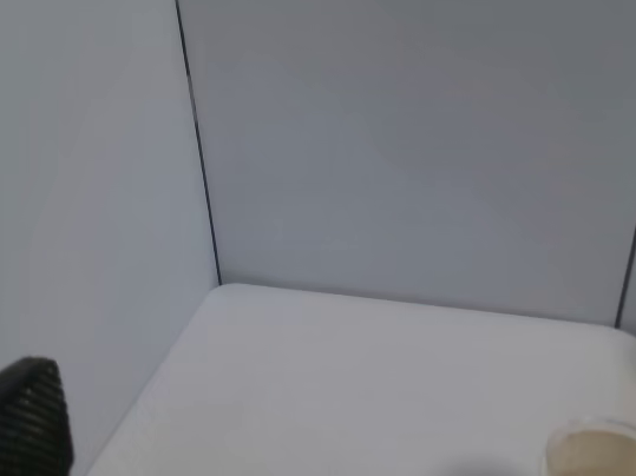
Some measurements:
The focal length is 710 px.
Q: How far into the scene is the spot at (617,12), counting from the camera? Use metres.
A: 0.51m or so.
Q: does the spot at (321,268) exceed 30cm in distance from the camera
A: yes
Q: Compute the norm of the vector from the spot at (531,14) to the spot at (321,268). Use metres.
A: ~0.30m
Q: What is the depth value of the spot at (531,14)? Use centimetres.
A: 52cm.
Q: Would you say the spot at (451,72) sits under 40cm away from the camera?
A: no
